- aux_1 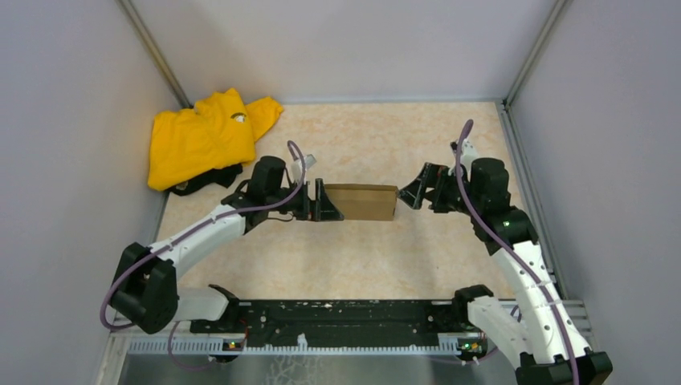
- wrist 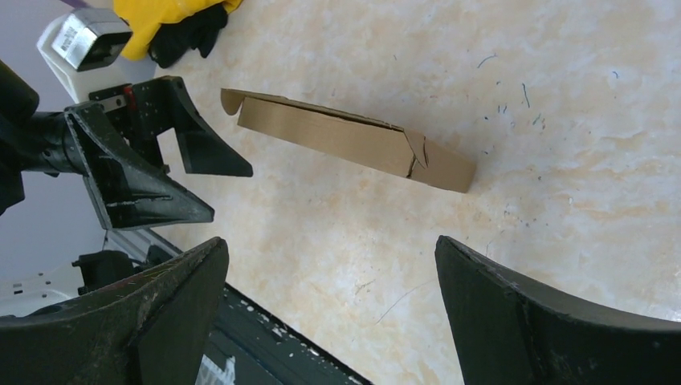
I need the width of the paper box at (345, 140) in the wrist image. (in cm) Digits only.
3.4

